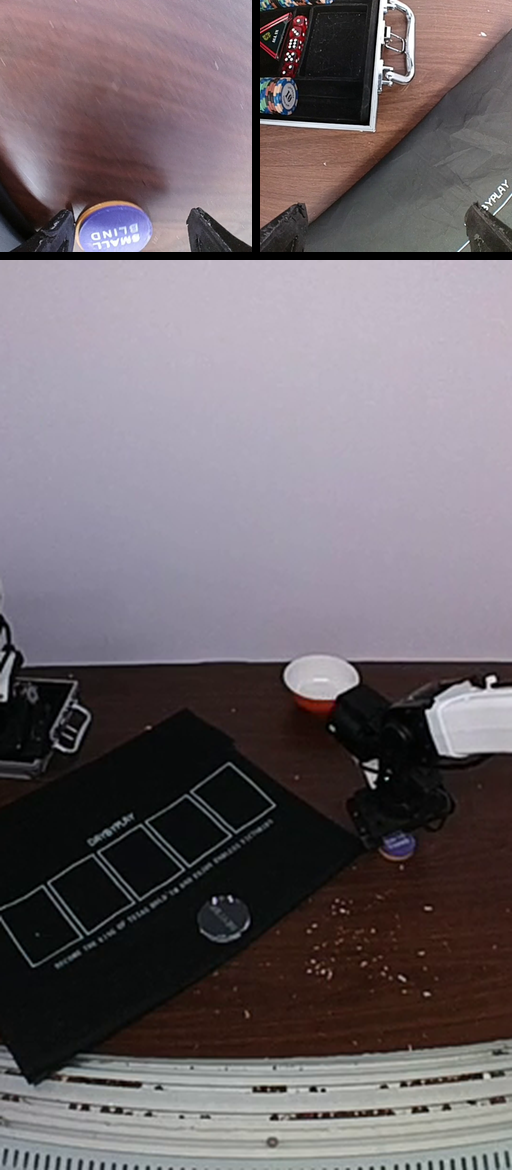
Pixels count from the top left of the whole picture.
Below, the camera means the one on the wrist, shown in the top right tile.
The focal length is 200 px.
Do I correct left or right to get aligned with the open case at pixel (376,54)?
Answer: The open case at pixel (376,54) is positioned to the gripper's left.
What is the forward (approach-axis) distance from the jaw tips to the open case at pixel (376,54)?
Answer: In the pointing direction, the distance still to close between the jaws and the open case at pixel (376,54) is 131 millimetres.
